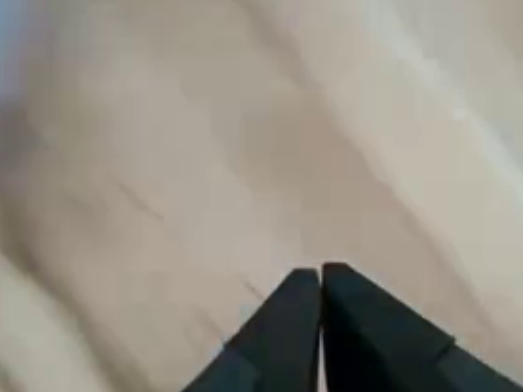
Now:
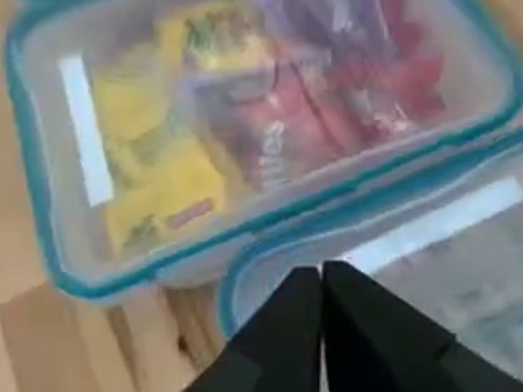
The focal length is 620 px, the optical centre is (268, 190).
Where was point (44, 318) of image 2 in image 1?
out of view
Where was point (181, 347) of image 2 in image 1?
out of view
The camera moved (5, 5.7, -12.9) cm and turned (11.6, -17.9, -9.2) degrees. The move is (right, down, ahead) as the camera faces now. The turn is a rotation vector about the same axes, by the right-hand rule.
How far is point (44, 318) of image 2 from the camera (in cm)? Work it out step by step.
Same point in image 1: out of view, so can't triangulate
Depth by eye: about 35.6 cm
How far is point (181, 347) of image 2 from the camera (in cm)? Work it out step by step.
Same point in image 1: out of view, so can't triangulate
Depth by eye: about 33.3 cm
